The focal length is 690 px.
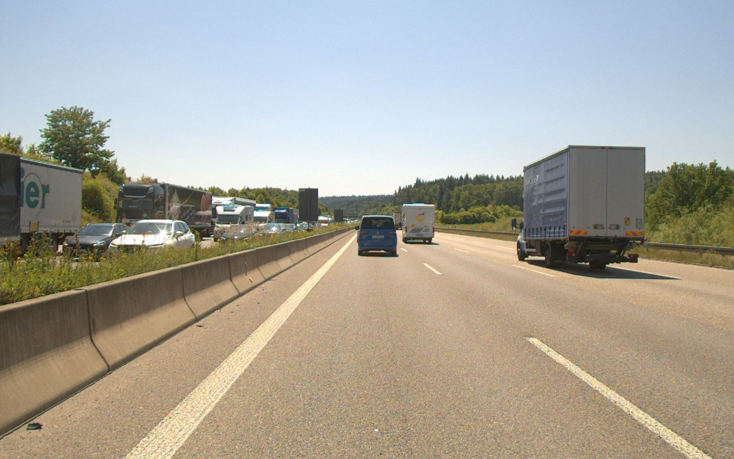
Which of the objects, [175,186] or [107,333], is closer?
[107,333]

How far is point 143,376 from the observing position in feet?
22.6

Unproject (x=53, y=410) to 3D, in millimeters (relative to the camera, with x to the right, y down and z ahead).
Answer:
(-2495, 1376, 5566)

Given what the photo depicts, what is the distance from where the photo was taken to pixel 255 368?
728cm

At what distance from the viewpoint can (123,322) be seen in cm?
776

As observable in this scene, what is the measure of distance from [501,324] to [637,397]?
15.1ft

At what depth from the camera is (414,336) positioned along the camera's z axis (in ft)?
30.8

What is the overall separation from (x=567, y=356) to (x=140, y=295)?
517 centimetres

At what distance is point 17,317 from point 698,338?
8447 mm

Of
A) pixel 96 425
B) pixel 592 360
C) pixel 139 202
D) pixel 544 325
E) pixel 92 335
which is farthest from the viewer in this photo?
pixel 139 202

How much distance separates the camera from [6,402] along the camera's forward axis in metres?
5.11

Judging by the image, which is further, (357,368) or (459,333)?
(459,333)

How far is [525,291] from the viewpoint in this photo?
52.6 ft

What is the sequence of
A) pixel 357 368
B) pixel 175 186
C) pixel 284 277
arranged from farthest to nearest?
pixel 175 186
pixel 284 277
pixel 357 368

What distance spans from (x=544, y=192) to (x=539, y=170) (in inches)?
44.4

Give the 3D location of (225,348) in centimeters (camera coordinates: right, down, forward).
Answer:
(-172, 137, 842)

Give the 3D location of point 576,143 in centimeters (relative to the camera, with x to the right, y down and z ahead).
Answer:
(662, -260, 2158)

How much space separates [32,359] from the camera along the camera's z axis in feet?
18.6

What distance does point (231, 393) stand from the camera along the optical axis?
6.28 m

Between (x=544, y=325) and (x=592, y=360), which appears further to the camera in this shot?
(x=544, y=325)

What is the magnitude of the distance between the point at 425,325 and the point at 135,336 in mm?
4401

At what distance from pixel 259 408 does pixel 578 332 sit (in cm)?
575

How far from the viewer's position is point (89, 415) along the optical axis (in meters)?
5.54
